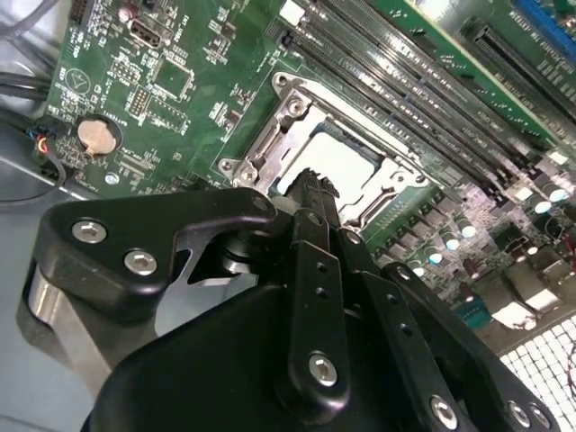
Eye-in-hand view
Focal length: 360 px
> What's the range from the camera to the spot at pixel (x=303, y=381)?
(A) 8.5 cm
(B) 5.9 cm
(B)
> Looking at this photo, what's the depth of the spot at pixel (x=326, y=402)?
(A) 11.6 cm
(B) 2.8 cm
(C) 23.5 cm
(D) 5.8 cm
(D)
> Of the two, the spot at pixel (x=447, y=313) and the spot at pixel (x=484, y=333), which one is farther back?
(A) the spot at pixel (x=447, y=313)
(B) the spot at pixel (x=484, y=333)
(B)
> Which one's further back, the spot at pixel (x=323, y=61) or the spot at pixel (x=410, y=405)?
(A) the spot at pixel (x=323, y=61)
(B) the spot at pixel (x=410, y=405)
(A)
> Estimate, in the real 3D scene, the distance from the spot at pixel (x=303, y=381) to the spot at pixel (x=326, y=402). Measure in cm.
0.5 cm
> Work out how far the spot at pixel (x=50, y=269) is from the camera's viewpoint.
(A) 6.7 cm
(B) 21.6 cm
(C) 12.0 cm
(A)
